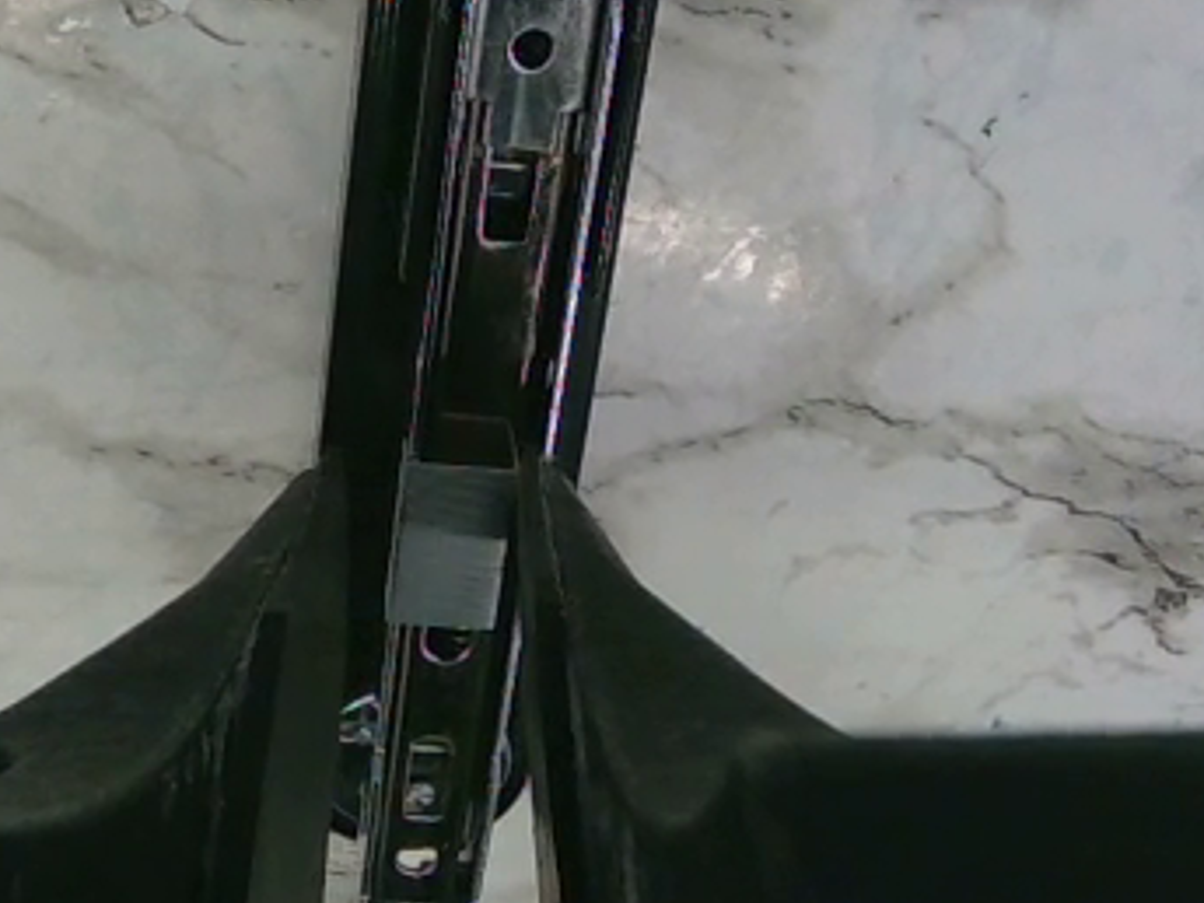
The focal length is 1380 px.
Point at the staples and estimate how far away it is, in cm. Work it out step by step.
Position in the image: (449, 547)
Endpoints: (440, 627), (458, 467)
Apparent size = √((458 - 440)² + (627 - 467)²) = 161 px
True size ≈ 1.9 cm
Depth = focal length × true size / apparent size = 1380 × 1.9 / 161 = 16.3 cm
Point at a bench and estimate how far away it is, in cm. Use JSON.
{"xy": [1177, 173], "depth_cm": 17.6}
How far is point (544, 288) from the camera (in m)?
0.147
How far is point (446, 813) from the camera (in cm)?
16.9
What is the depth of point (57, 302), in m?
0.173
